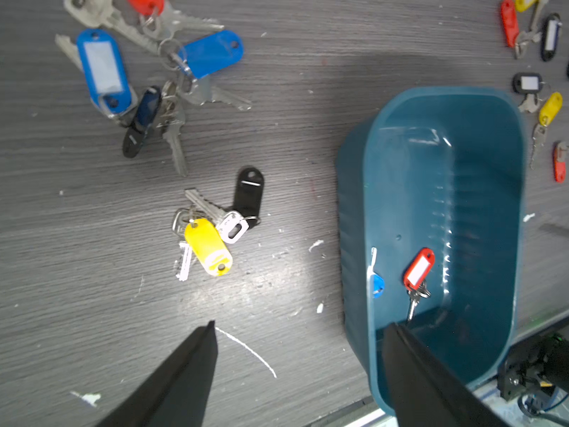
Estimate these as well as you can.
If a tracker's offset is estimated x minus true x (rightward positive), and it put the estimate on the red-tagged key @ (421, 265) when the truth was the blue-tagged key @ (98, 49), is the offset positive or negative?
Positive.
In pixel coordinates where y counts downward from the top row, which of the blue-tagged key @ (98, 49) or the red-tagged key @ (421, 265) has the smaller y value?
The blue-tagged key.
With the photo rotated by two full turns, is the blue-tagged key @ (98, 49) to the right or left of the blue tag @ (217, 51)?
Left.
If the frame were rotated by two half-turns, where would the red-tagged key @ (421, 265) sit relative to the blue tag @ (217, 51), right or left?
Right.
